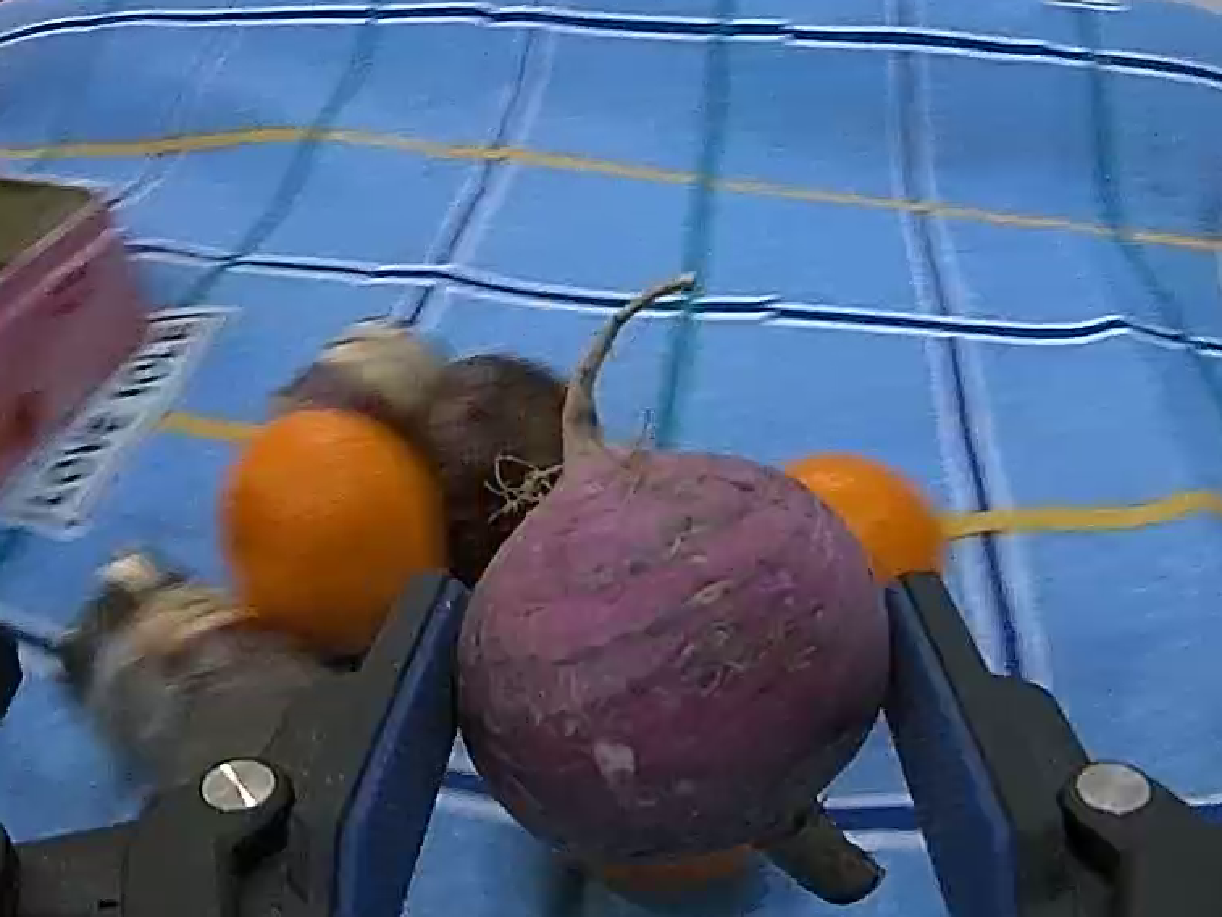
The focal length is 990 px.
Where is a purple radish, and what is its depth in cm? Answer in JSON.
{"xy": [677, 635], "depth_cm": 9.2}
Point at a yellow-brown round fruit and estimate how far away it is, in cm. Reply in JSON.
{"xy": [328, 519], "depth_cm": 16.7}
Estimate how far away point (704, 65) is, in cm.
38.0
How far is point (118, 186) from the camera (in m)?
0.364
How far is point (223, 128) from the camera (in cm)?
37.8
